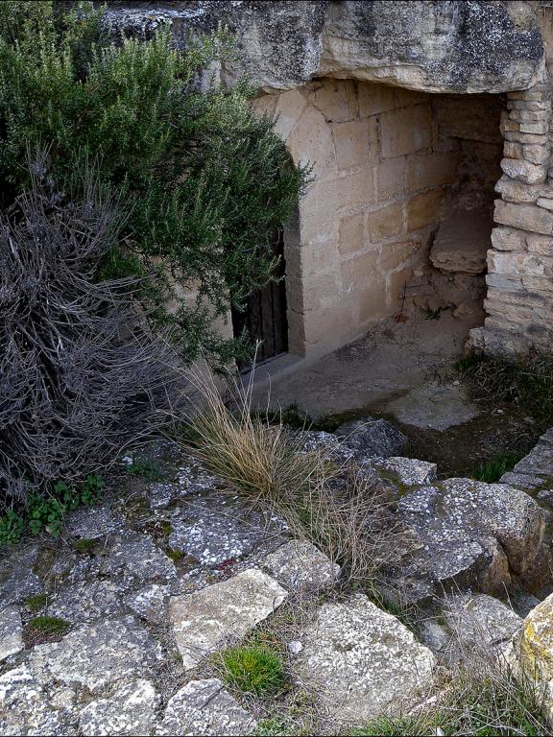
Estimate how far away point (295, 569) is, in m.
3.289
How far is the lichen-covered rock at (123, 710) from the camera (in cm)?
266.4
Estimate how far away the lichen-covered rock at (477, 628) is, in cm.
321.9
